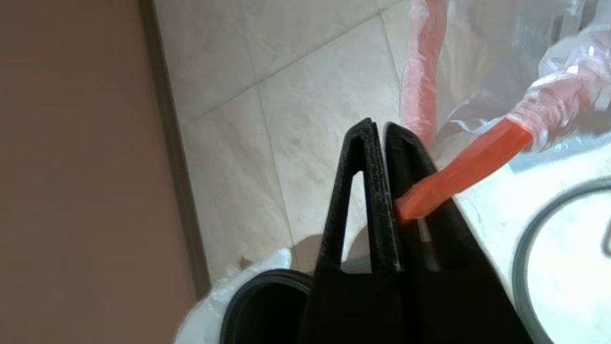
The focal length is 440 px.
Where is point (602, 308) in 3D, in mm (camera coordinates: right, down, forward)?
(336, 155, 472)

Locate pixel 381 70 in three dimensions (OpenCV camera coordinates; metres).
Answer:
(0.120, -0.161, 0.683)

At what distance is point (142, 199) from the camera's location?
0.992m

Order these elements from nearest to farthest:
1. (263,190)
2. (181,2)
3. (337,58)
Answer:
(337,58) < (263,190) < (181,2)

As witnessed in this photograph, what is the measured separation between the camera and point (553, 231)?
1.635 ft

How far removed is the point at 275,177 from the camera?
865 mm

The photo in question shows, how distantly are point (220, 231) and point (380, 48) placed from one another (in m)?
0.533

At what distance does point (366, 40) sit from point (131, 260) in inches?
25.51

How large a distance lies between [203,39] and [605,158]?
32.34 inches

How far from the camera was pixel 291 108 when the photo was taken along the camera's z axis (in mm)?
824

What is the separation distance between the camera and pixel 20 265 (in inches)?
32.30

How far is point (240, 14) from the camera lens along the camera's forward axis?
896 millimetres

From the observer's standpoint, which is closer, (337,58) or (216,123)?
(337,58)

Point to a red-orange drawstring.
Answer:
(466, 168)

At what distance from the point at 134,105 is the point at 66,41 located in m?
0.184

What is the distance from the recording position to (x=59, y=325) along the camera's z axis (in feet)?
2.750

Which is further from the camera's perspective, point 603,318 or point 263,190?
point 263,190

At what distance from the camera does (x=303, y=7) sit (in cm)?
77.5
